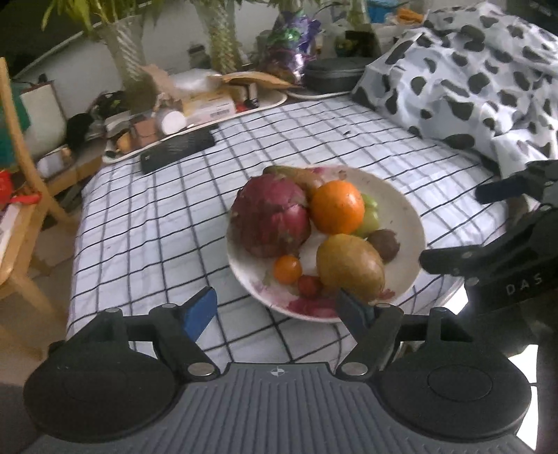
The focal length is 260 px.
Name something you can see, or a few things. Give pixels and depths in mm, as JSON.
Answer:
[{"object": "dragon fruit", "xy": [270, 217], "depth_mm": 212}, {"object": "stained white plate", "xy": [401, 203], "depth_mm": 265}]

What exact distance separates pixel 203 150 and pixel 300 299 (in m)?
0.33

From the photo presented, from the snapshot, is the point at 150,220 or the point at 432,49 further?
the point at 432,49

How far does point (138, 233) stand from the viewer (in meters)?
0.31

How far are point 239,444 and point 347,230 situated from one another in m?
0.20

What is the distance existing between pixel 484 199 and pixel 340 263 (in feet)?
0.51

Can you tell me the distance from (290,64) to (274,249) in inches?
19.80

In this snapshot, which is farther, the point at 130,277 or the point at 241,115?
the point at 241,115

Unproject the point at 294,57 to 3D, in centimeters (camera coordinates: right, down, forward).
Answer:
(4.1, -41.1, 50.8)

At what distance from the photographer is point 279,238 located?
21.6 cm

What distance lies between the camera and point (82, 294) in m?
0.25

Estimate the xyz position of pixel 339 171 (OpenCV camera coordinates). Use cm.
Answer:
(7.8, -7.6, 31.0)

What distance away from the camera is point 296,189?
0.737ft

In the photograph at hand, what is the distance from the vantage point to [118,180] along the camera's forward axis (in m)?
0.41

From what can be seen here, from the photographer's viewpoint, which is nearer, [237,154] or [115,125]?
[237,154]

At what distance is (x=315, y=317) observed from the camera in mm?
189

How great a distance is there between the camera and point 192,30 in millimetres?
792

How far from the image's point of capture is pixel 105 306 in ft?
0.79
